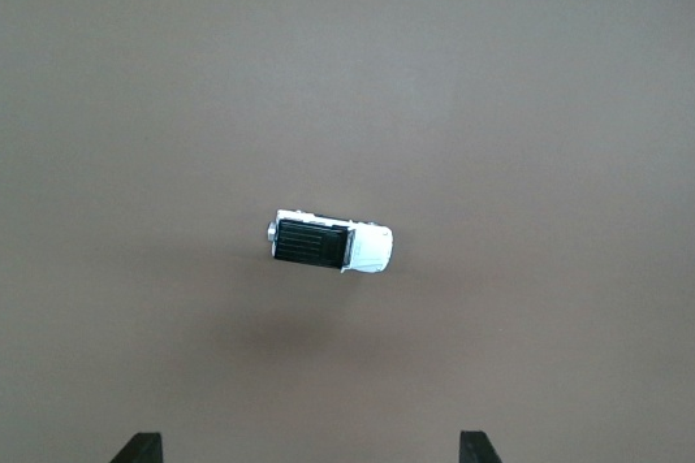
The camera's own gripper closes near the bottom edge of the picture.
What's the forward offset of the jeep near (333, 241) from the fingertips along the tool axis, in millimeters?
344 mm
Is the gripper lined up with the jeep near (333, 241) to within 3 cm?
no
